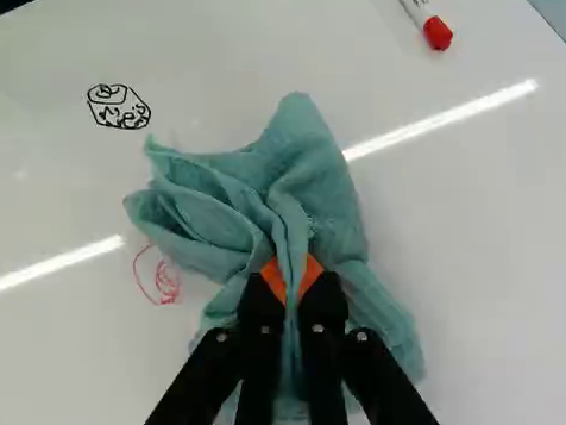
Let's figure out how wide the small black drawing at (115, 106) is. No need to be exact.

About 0.06 metres.

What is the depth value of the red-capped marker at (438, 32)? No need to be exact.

About 0.25 metres.

